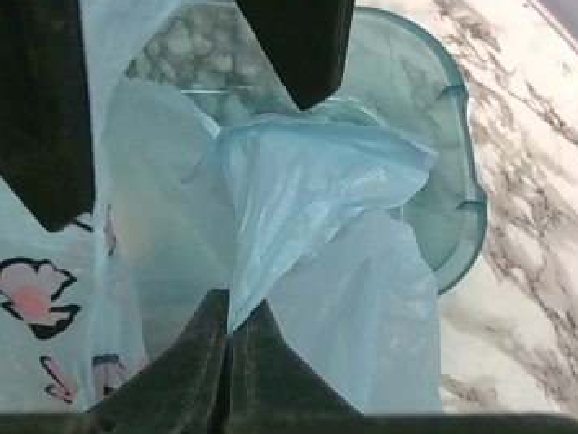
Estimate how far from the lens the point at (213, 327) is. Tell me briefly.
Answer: Close to 11.7 cm.
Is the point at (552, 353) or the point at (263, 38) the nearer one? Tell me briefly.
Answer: Looks like the point at (263, 38).
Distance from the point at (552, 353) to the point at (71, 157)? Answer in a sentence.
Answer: They're about 47.8 cm apart.
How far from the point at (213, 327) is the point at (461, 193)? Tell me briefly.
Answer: Straight line: 37.2 cm.
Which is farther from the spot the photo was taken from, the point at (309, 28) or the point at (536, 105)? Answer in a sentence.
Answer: The point at (536, 105) is farther.
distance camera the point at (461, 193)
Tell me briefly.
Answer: Roughly 46.2 cm from the viewpoint.
